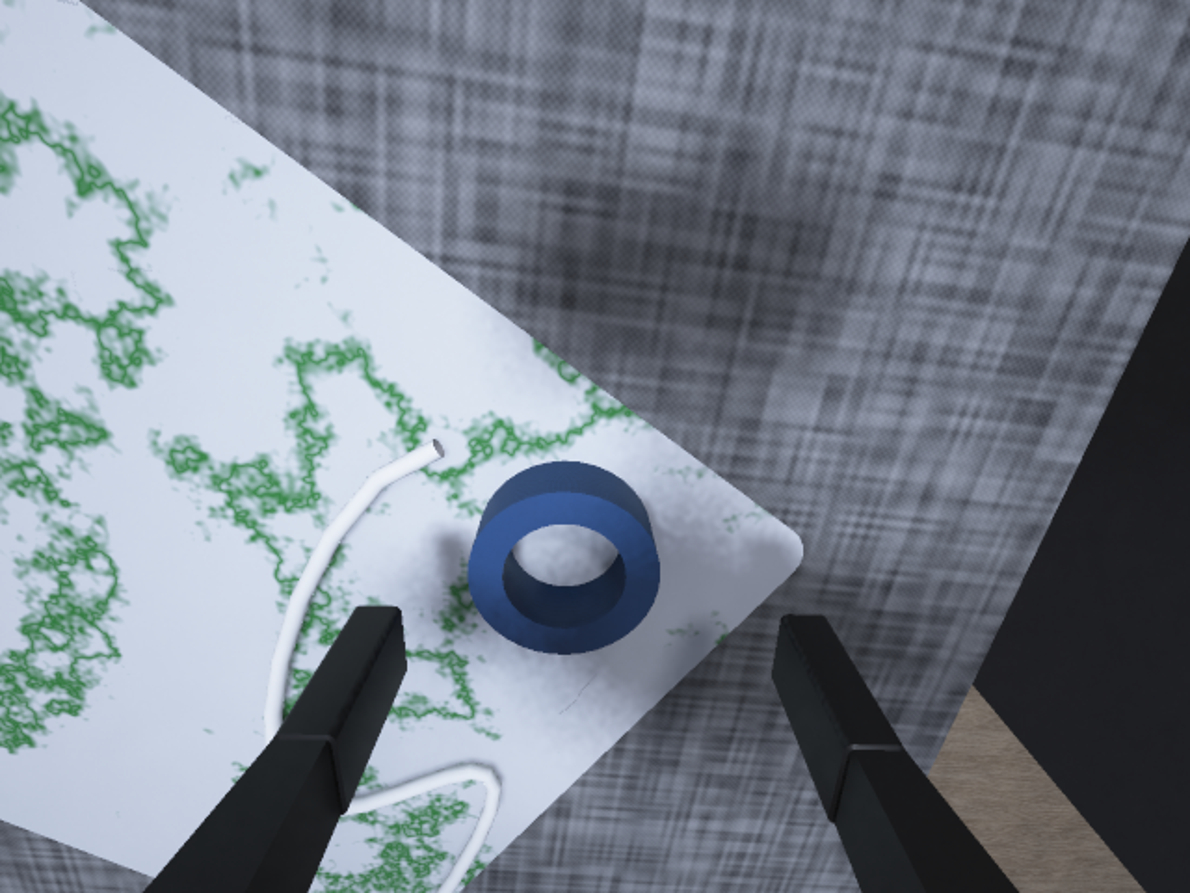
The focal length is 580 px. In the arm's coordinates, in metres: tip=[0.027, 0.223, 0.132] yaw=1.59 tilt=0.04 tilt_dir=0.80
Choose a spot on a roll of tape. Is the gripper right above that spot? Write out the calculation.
Roll of tape: at (553, 605)
Where the gripper would land: (587, 532)
Gap right in the image: about -0.009 m
Gap up in the image: about -0.018 m
Image right, in the arm's axes = (cos(yaw), sin(yaw)) = (cos(1.59), sin(1.59)) = (-0.019, 1.000)
Image up, in the arm's axes = (-sin(yaw), cos(yaw)) = (-1.000, -0.019)
Move = gap right * image right + gap up * image up = -0.009 * (-0.019, 1.000) + (-0.018) * (-1.000, -0.019) = (0.018, -0.009) m
Goal = tip + move = (0.027, 0.223) + (0.018, -0.009) = (0.045, 0.214) m
Distance to move = sqrt(0.018^2 + (-0.009)^2) = 0.02012 m
Lined up (within 0.02 m)? 0.02012 >= 0.02, so no
